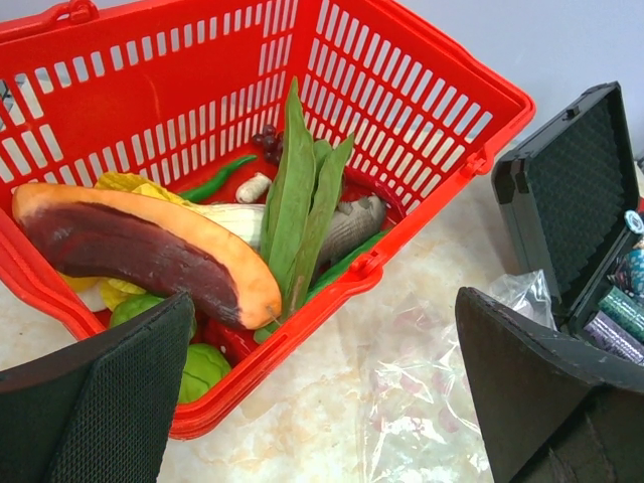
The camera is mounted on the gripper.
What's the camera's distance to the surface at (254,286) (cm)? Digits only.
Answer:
37.4
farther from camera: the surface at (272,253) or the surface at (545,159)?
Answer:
surface at (545,159)
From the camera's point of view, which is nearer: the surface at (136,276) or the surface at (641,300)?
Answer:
surface at (136,276)
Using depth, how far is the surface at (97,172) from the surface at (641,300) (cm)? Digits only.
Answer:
68.3
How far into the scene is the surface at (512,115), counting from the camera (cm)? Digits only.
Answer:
44.0
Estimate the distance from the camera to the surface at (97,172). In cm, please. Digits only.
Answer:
44.6
